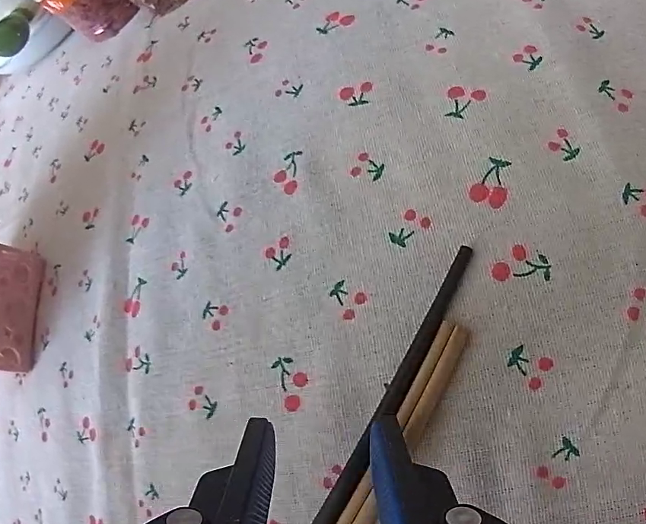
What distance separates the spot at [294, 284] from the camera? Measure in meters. 0.16
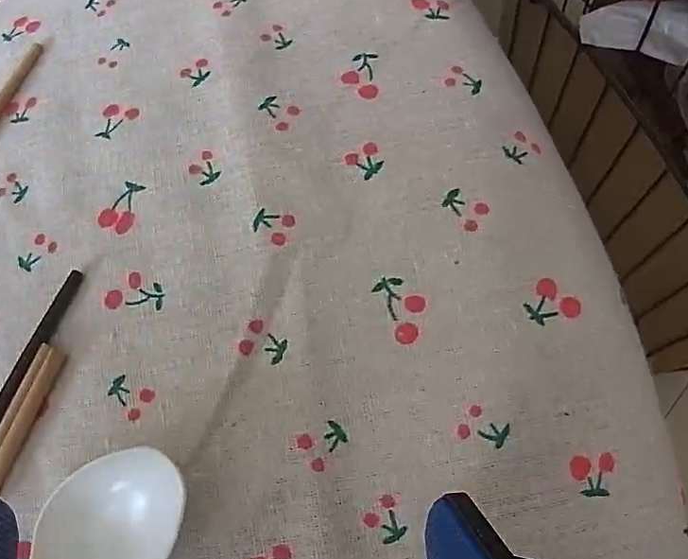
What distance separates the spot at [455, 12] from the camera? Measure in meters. 0.19
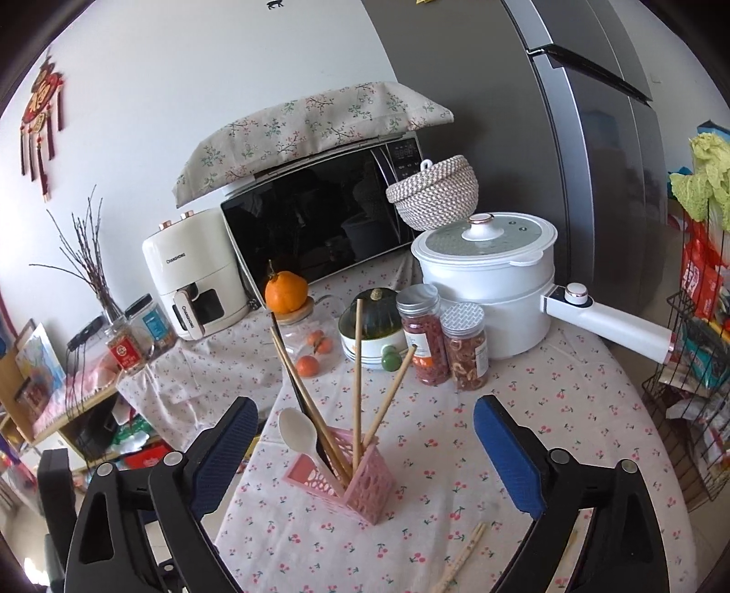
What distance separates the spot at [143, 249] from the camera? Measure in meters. 0.51
